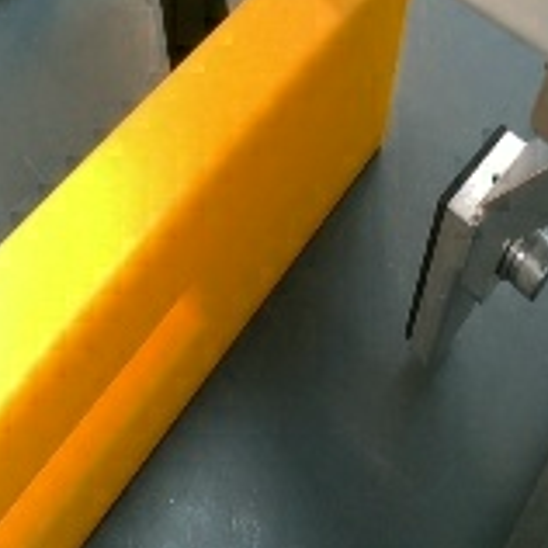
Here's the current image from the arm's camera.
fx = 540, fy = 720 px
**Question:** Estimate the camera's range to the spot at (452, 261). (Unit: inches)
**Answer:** 4.5 inches.

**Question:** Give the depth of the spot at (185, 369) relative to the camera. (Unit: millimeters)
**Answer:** 123 millimeters.

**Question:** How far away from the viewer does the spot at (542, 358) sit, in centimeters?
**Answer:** 13.8 centimeters.

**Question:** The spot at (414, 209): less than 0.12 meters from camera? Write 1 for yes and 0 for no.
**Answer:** 0

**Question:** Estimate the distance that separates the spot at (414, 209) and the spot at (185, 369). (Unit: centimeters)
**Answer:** 7.6 centimeters.

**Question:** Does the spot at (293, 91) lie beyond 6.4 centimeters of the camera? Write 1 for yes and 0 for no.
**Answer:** 1

